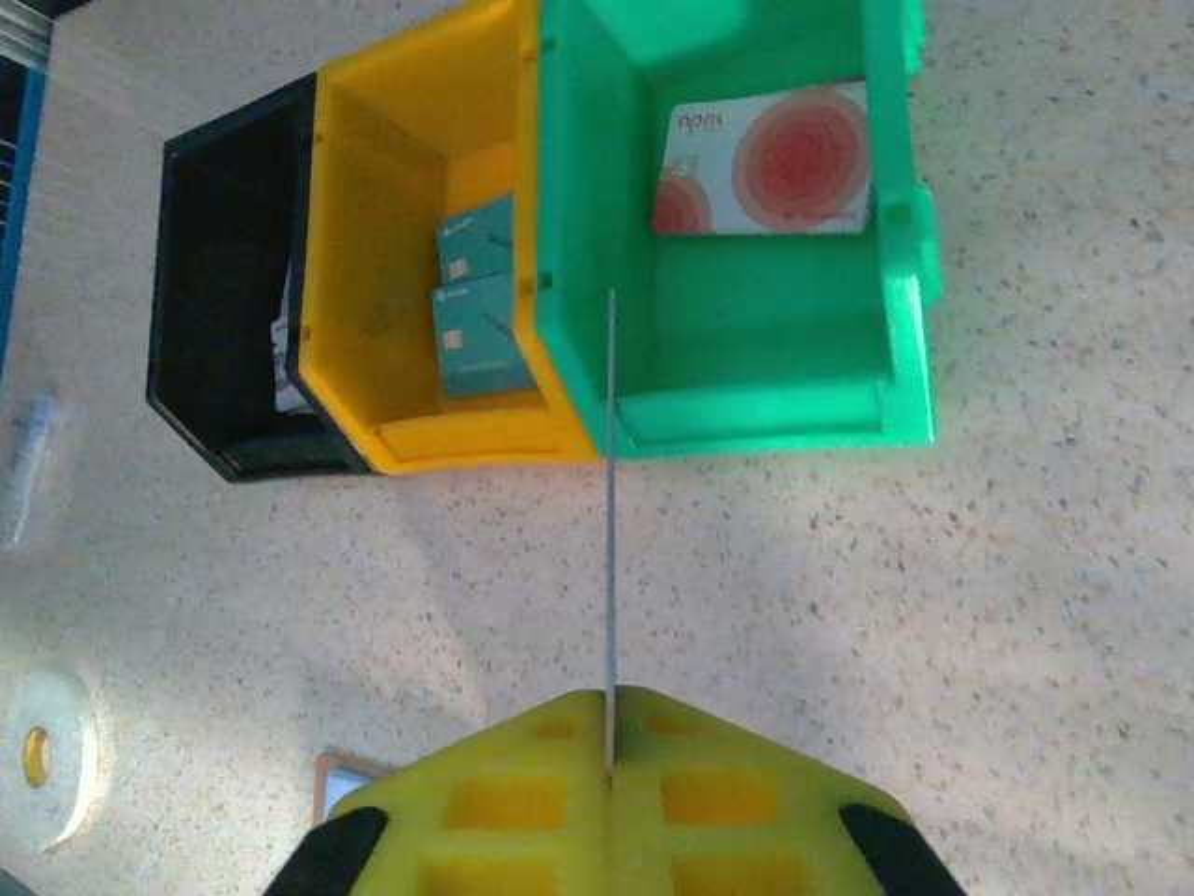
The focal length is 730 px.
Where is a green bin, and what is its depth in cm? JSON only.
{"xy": [760, 344], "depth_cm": 28.7}
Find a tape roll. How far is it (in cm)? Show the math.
Position in the image: (51, 742)
Opposite edges: (49, 671), (49, 846)
Apparent size = 846 - 671 = 175 px
Actual size ≈ 11.7 cm
Depth = focal length * actual size / apparent size = 730 * 11.7 / 175 = 48.8 cm
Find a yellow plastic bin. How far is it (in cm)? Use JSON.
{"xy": [424, 116], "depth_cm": 34.3}
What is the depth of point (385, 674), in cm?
37.4
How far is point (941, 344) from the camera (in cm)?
25.9
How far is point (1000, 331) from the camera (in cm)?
25.0
